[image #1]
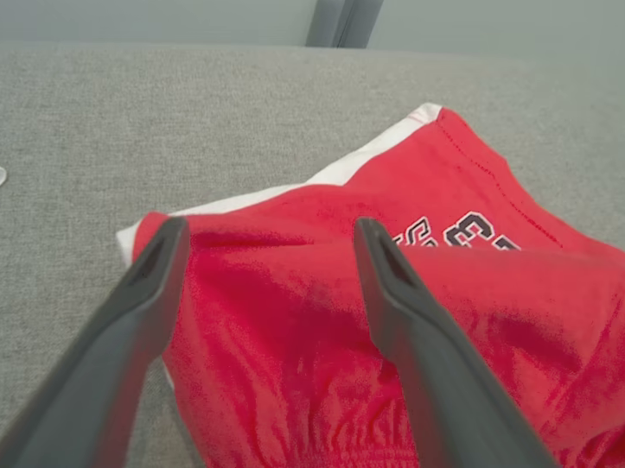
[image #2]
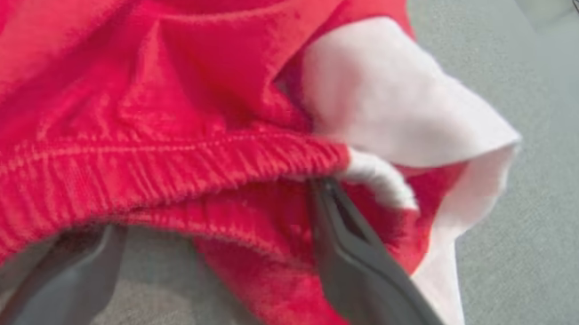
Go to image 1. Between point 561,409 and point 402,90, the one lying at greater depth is point 402,90.
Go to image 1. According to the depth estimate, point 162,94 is 233 mm from the camera.
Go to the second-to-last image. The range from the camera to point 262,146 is 226 mm.
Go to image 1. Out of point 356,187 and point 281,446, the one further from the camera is point 356,187.
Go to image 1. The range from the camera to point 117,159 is 198 mm.
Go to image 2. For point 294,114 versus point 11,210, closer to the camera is point 11,210.
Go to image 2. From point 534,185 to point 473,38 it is 116 mm.
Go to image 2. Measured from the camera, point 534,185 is 316 mm away.
